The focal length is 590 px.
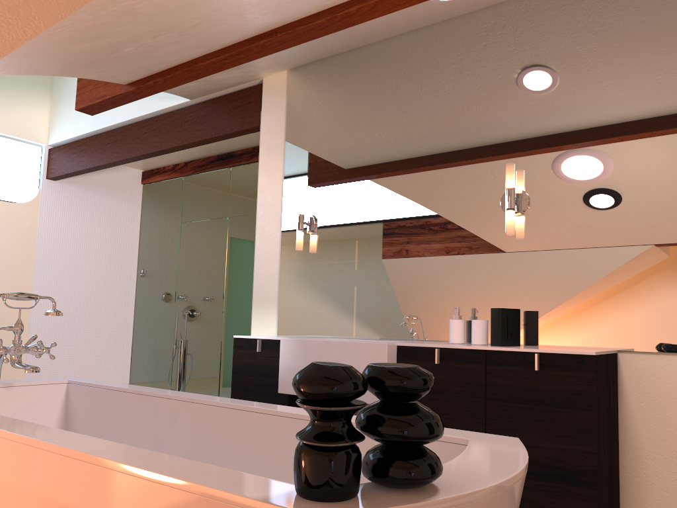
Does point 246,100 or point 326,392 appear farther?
point 246,100

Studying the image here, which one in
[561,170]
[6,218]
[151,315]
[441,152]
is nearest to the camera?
[561,170]

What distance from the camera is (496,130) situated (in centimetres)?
282

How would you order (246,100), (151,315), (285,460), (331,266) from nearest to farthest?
(285,460), (331,266), (246,100), (151,315)

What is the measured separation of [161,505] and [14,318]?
486 cm

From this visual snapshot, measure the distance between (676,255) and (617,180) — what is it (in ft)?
1.29

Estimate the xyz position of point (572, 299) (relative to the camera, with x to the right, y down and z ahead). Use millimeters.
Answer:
(1002, 97, 2513)

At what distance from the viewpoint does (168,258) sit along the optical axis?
19.3ft

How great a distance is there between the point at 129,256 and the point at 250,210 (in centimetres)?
168

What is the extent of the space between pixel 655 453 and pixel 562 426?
47 centimetres

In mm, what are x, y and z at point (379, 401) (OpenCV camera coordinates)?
(71, 212, 1006)

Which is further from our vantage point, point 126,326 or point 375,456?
point 126,326

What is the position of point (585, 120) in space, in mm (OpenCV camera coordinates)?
(1084, -691, 2572)

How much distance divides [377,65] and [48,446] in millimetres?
2706

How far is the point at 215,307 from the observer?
540 cm

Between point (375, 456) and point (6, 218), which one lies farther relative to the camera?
point (6, 218)

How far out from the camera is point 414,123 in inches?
122

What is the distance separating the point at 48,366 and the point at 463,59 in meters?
4.53

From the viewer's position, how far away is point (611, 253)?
2.44 meters

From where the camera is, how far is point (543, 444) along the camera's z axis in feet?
7.19

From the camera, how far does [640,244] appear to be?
238 cm

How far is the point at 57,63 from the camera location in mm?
1917

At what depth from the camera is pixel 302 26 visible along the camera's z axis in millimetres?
2238
